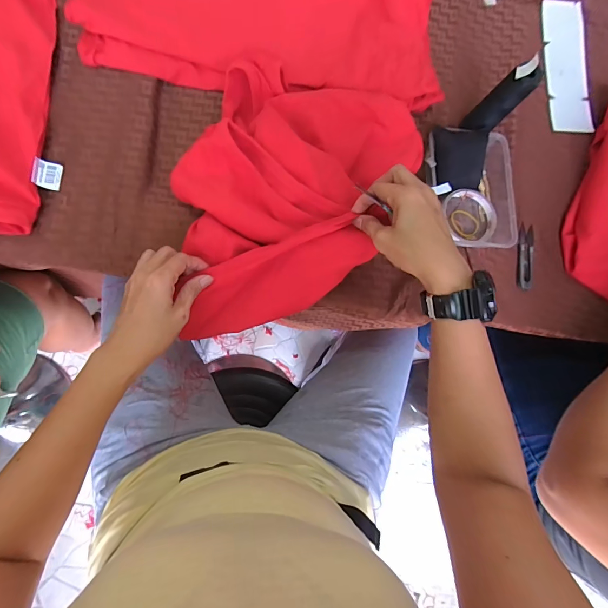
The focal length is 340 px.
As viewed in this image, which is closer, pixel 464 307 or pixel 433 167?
pixel 464 307

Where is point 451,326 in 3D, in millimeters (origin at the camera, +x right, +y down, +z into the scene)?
(139, 22, 343)

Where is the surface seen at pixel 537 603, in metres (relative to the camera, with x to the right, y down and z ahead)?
(0.149, 0.194, 0.234)

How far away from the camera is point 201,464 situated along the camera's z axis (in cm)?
40.7

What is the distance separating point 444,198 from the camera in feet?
1.64

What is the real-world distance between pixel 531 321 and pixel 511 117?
12.61 inches

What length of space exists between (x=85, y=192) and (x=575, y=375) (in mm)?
785

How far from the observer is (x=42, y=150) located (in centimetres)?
40.7

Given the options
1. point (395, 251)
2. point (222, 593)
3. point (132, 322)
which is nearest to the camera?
point (222, 593)

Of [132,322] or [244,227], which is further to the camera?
[244,227]

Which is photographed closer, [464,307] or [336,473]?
[464,307]

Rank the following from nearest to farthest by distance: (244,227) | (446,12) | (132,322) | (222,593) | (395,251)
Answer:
(222,593) → (132,322) → (395,251) → (244,227) → (446,12)

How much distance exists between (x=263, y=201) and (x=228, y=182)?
49 millimetres

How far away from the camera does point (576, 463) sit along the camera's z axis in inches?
17.40

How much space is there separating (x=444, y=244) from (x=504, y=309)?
0.25 metres

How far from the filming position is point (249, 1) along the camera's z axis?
49.5 centimetres

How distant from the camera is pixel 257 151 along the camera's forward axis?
0.41m

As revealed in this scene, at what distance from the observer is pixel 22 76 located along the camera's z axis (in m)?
0.41

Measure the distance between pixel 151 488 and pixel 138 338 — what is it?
204 millimetres

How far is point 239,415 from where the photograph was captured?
611 mm

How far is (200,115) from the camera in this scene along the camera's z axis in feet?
1.58

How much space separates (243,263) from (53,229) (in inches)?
9.49

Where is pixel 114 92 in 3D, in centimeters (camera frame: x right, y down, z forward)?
(-25.6, -28.3, 44.5)
